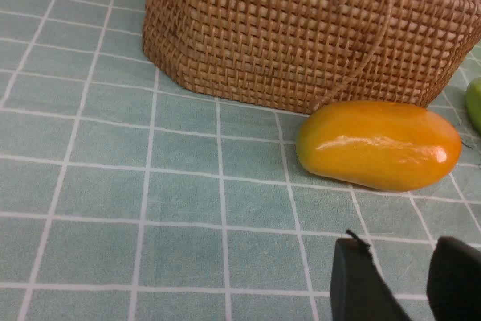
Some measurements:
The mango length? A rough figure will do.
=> Approx. 111 millimeters.
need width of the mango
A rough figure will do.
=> Approx. 61 millimeters.
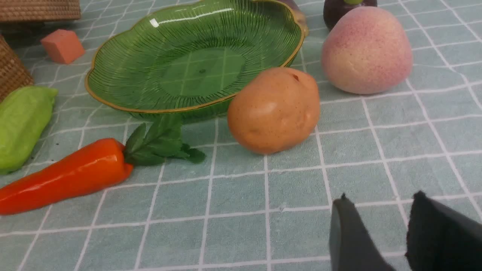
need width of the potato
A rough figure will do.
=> Approx. 86 millimeters.
